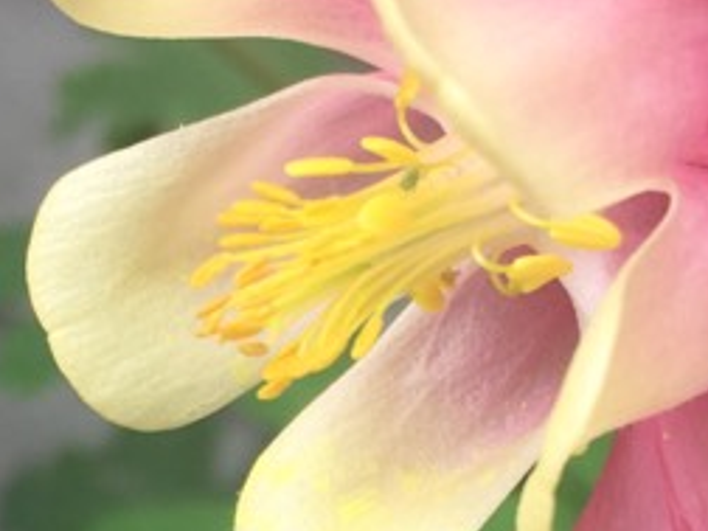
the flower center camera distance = 7.3 inches
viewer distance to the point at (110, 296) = 7.5 inches
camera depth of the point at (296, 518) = 7.4 inches
